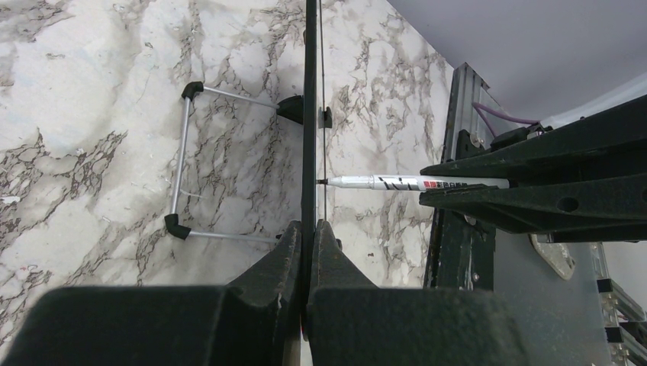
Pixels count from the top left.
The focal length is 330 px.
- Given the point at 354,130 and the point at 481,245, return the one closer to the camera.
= point at 354,130
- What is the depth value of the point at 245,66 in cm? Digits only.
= 38.7
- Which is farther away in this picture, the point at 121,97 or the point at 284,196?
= point at 284,196
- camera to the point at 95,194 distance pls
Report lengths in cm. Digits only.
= 25.5
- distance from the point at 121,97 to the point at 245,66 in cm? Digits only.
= 14.3
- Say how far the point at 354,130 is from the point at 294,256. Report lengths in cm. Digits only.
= 37.8
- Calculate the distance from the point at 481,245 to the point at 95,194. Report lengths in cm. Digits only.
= 51.7
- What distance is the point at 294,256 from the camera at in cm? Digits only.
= 10.0
